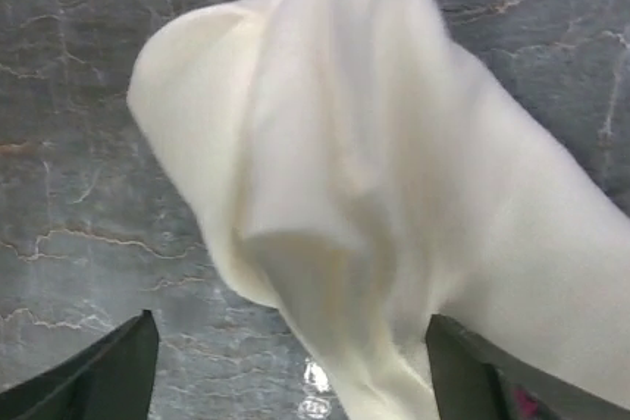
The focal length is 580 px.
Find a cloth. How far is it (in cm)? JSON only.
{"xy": [369, 184], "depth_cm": 14.2}
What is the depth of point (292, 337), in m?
0.182
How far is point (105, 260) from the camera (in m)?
0.205
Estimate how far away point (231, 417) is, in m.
0.194
